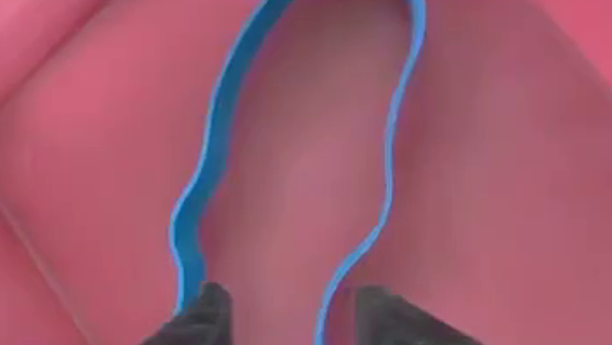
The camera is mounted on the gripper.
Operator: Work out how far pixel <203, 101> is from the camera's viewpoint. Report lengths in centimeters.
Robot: Roughly 17.0 cm.
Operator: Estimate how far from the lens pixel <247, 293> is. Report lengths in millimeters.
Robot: Roughly 167 mm.
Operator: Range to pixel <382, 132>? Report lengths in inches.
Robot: Roughly 6.4 in.
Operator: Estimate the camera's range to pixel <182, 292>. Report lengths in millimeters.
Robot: Roughly 157 mm.
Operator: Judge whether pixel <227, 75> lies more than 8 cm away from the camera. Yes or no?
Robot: Yes.
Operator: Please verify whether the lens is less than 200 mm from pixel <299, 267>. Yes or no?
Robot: Yes.
